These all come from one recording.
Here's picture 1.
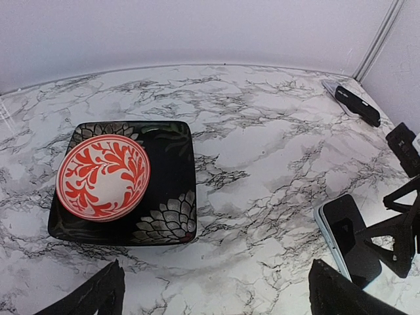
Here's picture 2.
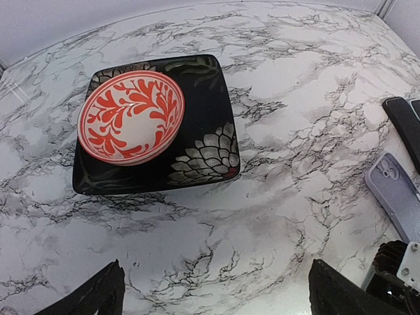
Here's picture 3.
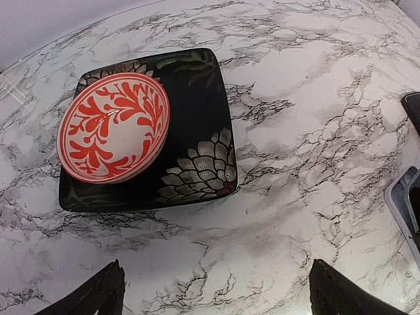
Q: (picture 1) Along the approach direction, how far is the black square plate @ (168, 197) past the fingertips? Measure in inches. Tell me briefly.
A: Close to 7.0in.
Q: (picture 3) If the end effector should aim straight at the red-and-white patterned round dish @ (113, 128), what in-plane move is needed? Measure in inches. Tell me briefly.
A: Move 4.4in left and 1.1in up to align with the red-and-white patterned round dish @ (113, 128).
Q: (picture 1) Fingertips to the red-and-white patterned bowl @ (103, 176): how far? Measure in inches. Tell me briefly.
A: Looks like 9.2in.
